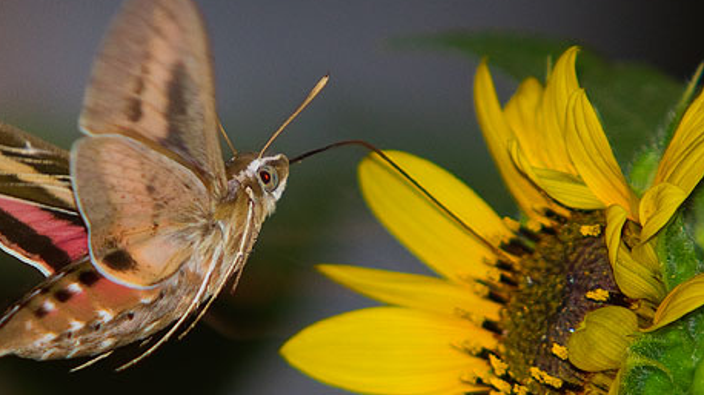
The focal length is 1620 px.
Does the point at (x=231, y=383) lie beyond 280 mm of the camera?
No
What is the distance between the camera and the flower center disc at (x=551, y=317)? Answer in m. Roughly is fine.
0.18
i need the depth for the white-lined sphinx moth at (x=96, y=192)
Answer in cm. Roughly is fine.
16
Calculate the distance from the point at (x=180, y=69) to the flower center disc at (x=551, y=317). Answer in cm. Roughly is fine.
6
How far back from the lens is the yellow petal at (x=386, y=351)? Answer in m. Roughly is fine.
0.18
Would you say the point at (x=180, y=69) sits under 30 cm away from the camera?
Yes
